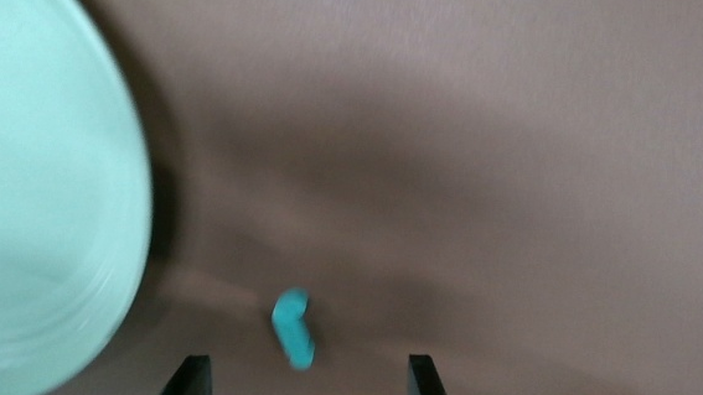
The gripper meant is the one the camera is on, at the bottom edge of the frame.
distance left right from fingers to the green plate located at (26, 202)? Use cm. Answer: 11.1 cm to the left.
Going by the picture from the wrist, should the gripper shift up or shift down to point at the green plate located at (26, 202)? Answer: Up.
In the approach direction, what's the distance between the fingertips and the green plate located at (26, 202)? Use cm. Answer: 2.7 cm.
